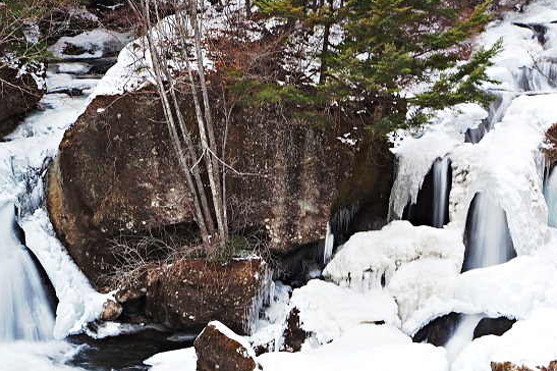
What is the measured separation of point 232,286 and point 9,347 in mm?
4306

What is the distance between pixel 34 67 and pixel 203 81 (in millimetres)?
7183

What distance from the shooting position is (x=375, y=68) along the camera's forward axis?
11.0 meters

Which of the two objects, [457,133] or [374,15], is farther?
[457,133]

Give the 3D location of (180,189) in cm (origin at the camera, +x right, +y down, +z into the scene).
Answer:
(-206, 8, 1258)

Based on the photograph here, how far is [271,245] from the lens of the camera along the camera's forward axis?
1285cm

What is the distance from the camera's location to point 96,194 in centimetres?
1233

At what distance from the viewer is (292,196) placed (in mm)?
12890

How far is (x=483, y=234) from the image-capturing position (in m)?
12.0

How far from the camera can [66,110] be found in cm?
1558

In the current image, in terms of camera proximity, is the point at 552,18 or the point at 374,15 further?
the point at 552,18

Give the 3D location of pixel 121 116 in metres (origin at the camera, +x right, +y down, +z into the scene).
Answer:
(-3.31, -1.45, 12.51)

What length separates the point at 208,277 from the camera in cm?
1167

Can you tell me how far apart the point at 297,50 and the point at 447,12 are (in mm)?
3319

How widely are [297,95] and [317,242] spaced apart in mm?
3238

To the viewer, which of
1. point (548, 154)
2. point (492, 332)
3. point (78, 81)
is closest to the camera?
point (492, 332)

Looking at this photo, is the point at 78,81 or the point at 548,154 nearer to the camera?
the point at 548,154

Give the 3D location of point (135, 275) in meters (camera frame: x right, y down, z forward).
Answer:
(-2.92, 1.84, 12.11)

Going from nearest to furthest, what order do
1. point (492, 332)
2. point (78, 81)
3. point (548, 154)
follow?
point (492, 332) < point (548, 154) < point (78, 81)

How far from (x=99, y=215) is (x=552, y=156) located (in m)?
9.01

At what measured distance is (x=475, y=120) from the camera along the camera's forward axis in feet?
46.4

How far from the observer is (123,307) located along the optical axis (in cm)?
1225

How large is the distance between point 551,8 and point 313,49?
9.54 m
